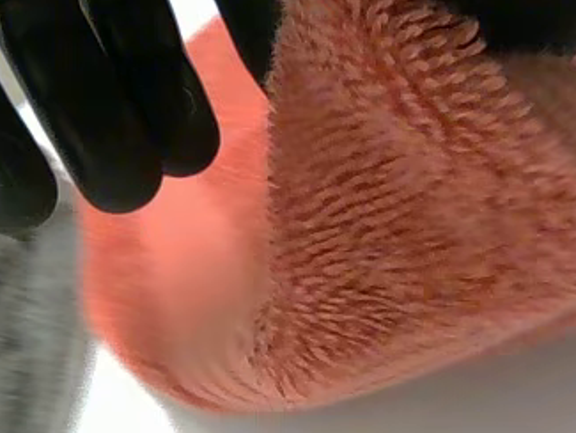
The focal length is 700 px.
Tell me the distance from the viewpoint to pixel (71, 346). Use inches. Roughly 9.6 in.
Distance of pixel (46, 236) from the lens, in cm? It's about 30.3 cm away.
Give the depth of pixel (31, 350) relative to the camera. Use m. Approximately 0.242 m.
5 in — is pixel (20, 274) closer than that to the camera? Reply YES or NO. NO.
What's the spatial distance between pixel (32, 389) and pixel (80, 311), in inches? It comes to 1.5 in.
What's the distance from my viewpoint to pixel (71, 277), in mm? Close to 272 mm.
